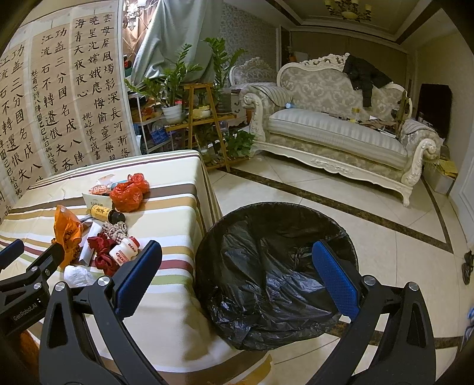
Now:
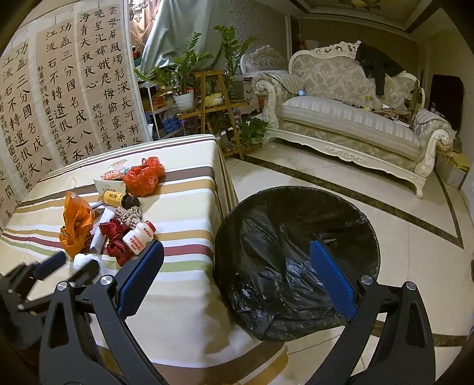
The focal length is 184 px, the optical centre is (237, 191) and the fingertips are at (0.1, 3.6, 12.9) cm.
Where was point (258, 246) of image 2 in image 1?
[238, 260]
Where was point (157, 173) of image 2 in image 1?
[141, 189]
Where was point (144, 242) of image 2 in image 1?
[129, 256]
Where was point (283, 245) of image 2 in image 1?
[263, 260]
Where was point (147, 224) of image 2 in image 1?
[132, 240]
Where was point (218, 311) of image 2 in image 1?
[197, 321]
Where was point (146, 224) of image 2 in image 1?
[131, 240]
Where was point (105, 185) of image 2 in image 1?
[93, 199]
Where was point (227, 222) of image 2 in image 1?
[208, 237]
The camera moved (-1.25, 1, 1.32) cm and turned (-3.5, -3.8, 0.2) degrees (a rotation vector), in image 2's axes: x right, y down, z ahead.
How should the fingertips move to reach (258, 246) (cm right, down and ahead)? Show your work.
In image 1: (238, 260)
Lens distortion: small
With the camera's turn undone = (238, 260) rotated by (3.5, 3.8, -0.2) degrees = (250, 248)
Shift in x = 250 - 258 = -8 px, too small to triangulate
Depth ~ 31.5 cm
Right of the camera ~ 3.7 cm
Down from the camera ~ 9.8 cm
From the fingertips = (right, down, depth) - fingertips = (3.7, 9.8, 31.5) - (0.1, 3.6, 12.9) = (3.6, 6.2, 18.6) cm
Is that point where the fingertips would close? no
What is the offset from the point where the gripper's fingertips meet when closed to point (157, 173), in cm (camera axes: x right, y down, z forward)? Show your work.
In image 1: (141, 189)
Lens distortion: too large to triangulate
Depth ~ 28.0 cm
Right of the camera ~ -13.3 cm
Down from the camera ~ -3.0 cm
From the fingertips = (right, down, depth) - fingertips = (-13.3, -3.0, 28.0) - (0.1, 3.6, 12.9) = (-13.4, -6.6, 15.1) cm
Is that point where the fingertips would close? no
